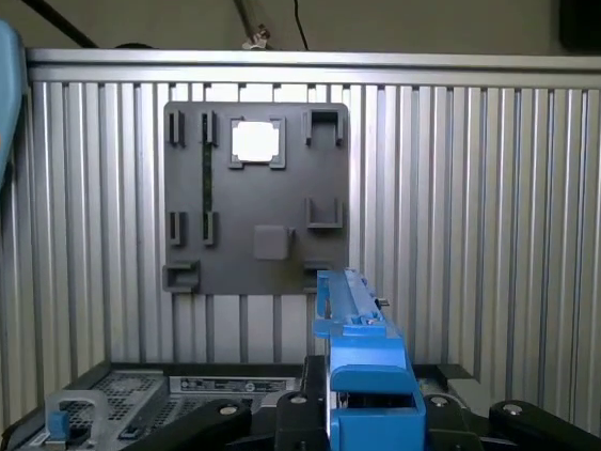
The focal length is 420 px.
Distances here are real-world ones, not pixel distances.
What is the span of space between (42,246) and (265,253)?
300mm

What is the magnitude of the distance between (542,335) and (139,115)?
53.8 centimetres

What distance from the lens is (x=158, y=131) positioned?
0.488 m

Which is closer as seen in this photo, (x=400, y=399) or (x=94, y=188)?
(x=400, y=399)

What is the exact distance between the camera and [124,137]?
48.8 centimetres

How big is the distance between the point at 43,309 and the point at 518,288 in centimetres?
55.3

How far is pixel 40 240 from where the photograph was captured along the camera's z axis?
486 millimetres

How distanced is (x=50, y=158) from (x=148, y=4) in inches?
39.51

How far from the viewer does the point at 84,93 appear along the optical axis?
1.606ft

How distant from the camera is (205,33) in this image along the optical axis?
128.9cm

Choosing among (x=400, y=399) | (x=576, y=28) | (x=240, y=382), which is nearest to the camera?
(x=400, y=399)

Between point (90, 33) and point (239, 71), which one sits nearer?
point (239, 71)

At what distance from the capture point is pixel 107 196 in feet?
1.599

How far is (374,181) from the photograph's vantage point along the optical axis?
489 mm

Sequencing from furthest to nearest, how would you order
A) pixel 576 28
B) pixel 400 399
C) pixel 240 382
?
pixel 576 28
pixel 240 382
pixel 400 399

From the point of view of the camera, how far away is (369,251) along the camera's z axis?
489mm

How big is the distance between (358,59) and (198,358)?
390mm

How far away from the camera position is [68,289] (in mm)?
486

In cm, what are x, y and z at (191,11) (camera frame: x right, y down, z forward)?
(-32.4, -63.8, 129.0)

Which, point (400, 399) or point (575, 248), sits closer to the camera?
point (400, 399)

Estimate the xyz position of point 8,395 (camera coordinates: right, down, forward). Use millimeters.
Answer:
(-335, 196, 485)

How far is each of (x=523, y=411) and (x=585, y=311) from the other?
0.481 meters

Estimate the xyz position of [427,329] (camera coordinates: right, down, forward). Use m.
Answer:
(0.150, 0.123, 0.490)
